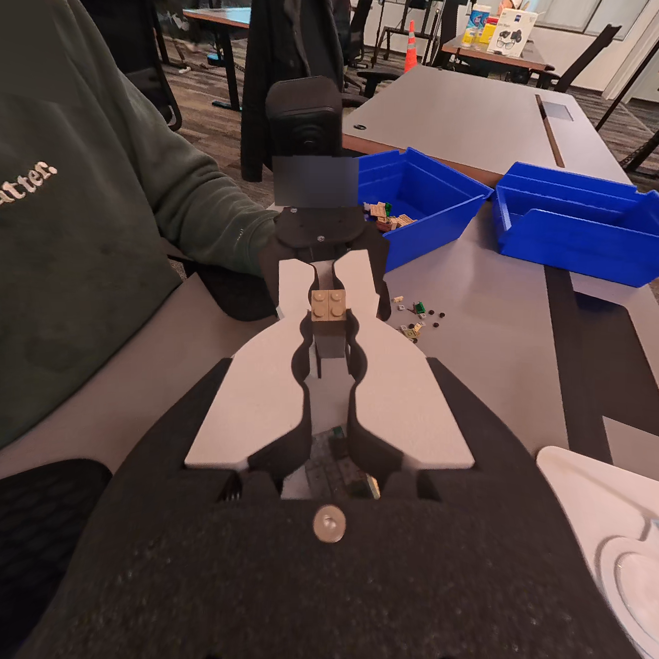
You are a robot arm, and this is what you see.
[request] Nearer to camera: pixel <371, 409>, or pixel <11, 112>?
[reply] Pixel <371, 409>
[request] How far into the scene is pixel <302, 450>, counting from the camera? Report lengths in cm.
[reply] Roughly 7.3 cm
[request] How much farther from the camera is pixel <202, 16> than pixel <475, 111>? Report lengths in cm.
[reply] Roughly 159.3 cm
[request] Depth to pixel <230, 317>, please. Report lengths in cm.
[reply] Roughly 39.3 cm
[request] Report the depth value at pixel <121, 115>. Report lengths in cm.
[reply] Roughly 34.1 cm
